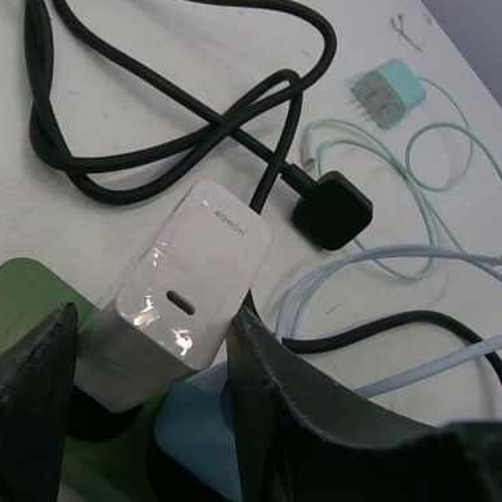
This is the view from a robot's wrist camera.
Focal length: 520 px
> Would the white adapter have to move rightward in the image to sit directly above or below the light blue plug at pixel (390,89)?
yes
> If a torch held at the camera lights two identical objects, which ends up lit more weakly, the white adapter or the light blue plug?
the light blue plug
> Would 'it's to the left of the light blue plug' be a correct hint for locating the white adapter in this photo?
yes
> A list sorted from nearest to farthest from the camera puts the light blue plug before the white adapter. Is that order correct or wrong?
wrong
